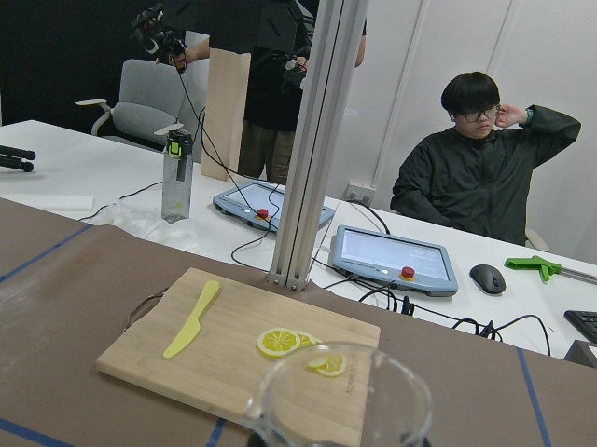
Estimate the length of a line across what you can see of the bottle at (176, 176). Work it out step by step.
Physical size ≈ 6.5 cm
Opposite edges: (163, 176), (191, 177)
Apparent size = √((191 − 163)² + (177 − 176)²) = 28 px
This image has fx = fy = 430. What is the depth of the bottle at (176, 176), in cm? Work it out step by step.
Depth = focal length × physical size ÷ apparent size = 430 × 6.5 ÷ 28 = 99.8 cm
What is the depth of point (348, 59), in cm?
57.8
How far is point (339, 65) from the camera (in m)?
0.584
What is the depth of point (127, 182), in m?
1.265
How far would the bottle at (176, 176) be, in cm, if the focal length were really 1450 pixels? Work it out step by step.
Depth = focal length × physical size ÷ apparent size = 1450 × 6.5 ÷ 28 = 336.6 cm
